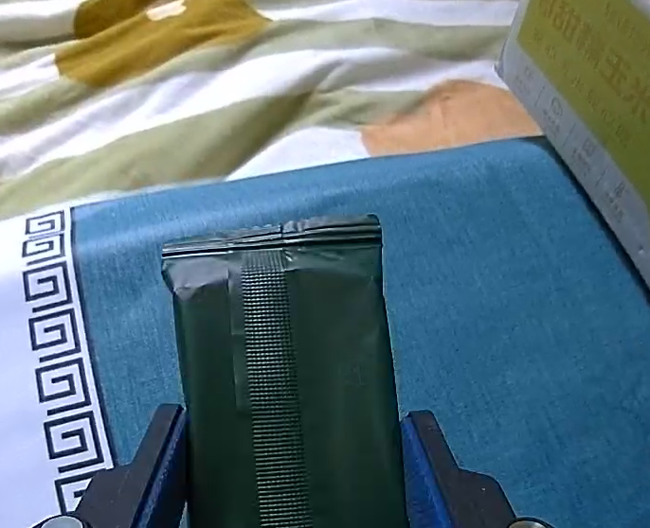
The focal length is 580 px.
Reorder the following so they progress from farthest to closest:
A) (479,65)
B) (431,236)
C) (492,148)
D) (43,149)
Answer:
(479,65), (43,149), (492,148), (431,236)

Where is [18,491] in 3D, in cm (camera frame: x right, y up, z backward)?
(-11.7, -8.8, -19.1)

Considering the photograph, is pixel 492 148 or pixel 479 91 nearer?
pixel 492 148

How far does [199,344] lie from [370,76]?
1.803ft

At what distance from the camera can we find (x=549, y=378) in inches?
9.99

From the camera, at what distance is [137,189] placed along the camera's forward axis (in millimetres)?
491

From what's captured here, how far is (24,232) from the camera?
265 mm

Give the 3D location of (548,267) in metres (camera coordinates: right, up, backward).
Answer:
(0.116, -0.001, -0.291)

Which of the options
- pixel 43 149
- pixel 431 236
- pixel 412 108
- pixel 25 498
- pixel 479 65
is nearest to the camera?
pixel 25 498

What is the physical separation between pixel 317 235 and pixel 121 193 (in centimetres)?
39.3

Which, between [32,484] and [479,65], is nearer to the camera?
[32,484]

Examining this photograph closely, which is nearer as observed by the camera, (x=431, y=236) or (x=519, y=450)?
(x=519, y=450)

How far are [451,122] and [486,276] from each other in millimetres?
382

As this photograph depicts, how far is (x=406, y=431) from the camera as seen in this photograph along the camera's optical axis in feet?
0.371

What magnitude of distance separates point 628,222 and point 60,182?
456 mm

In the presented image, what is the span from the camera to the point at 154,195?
0.298 metres

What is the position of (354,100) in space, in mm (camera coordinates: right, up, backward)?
(32, 170, -593)

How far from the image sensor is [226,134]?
531 mm

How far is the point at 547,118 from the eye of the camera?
13.28 inches

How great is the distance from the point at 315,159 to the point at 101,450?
36.8cm

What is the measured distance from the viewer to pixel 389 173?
31.6cm

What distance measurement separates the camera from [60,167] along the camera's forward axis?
1.649 feet

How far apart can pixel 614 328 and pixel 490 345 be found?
0.075 m
